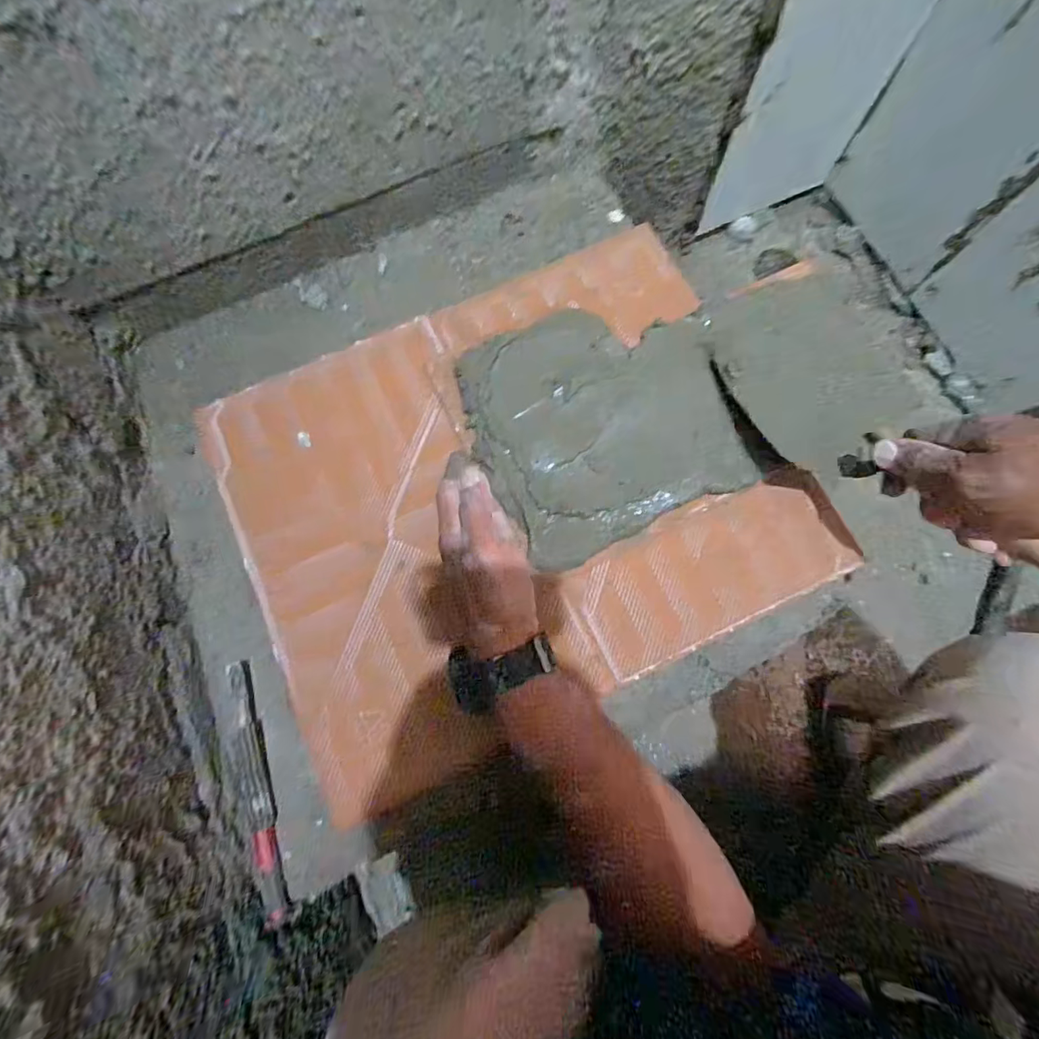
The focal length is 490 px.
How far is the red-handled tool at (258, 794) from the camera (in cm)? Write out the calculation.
Edges: (234, 662), (277, 926)
Real size parallel to the image plane ≈ 22.7 cm
Size in the image = √((277 - 234)² + (926 - 662)²) = 267 px
Depth = focal length · real size / size in the image = 490 · 22.7 / 267 = 41.7 cm
